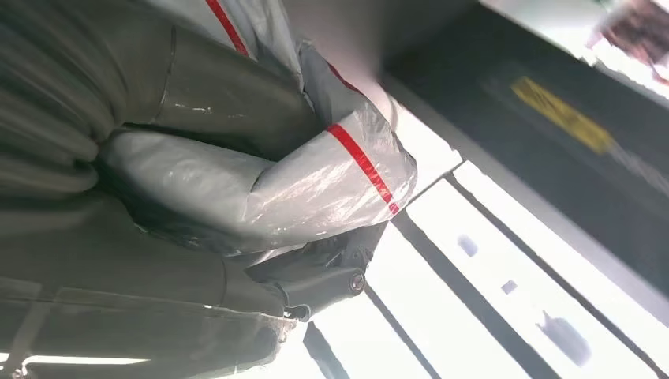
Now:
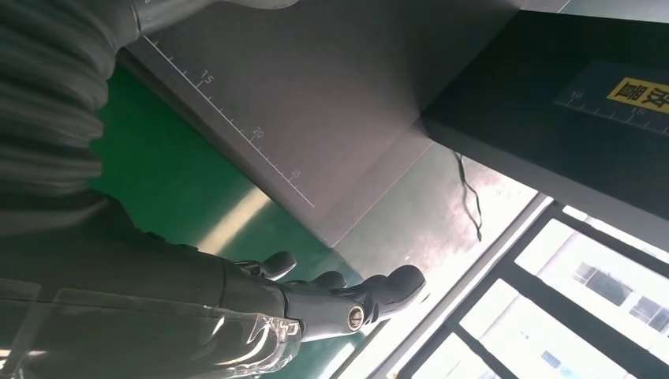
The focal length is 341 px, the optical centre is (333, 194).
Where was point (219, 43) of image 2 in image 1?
out of view
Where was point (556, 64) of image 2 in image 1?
[488, 53]
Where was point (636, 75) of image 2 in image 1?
[533, 79]
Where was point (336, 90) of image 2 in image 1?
[321, 24]
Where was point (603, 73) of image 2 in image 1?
[515, 71]
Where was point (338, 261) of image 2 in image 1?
hidden
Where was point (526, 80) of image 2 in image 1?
[465, 60]
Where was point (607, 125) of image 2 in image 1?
[506, 110]
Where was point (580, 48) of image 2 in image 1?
[507, 46]
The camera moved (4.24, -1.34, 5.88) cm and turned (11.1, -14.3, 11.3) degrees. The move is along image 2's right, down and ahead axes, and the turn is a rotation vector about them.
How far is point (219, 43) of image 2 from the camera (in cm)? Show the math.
In image 1: out of view, so can't triangulate
Depth ≈ 20.7 cm
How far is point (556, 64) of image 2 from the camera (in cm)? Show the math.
In image 1: (488, 53)
Lens distortion: small
Without the rotation = (488, 53) rotated by (-11.1, 14.3, -11.3) degrees = (560, 73)
Parallax in y = 73 − 64 = 9 px, too small to triangulate
Depth ≈ 29.0 cm
